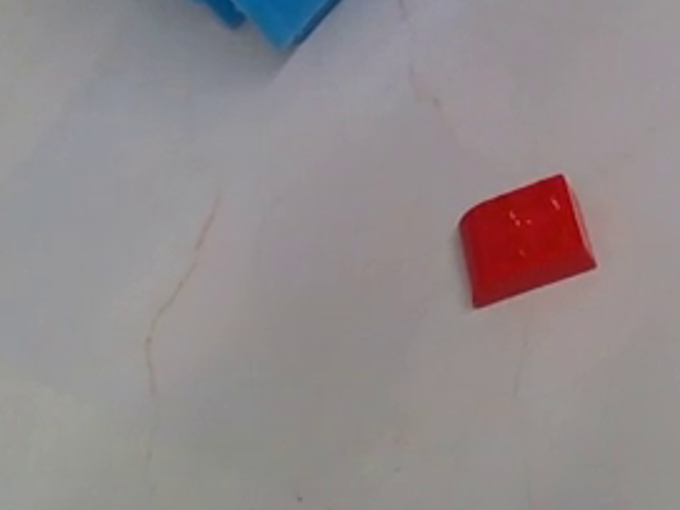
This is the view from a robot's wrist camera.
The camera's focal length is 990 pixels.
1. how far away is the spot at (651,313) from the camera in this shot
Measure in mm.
330 millimeters
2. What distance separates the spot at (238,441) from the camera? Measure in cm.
38.8 centimeters
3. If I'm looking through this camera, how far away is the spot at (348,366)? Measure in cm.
37.9 centimeters
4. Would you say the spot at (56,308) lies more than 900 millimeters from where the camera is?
no
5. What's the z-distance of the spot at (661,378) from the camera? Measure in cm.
32.0 centimeters
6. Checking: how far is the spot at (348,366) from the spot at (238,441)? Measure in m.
0.051 meters
